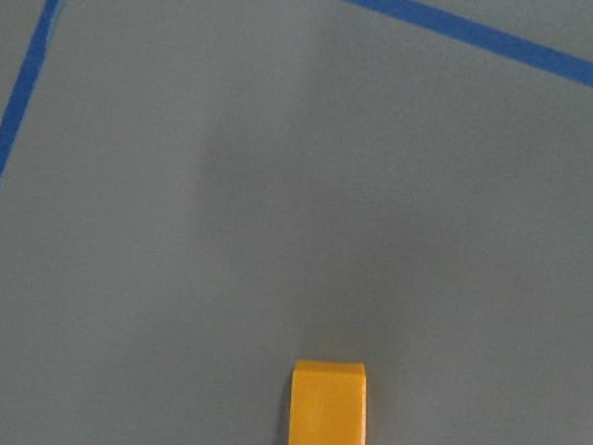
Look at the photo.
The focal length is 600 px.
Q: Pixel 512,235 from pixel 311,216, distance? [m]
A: 0.090 m.
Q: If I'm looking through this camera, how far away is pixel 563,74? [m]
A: 0.263 m.
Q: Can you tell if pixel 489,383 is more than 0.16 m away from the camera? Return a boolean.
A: True
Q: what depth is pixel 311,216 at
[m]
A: 0.273 m.
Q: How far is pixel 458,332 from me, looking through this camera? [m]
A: 0.270 m.
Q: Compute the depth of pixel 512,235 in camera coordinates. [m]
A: 0.267 m.
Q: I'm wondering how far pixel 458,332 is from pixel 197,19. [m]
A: 0.186 m.
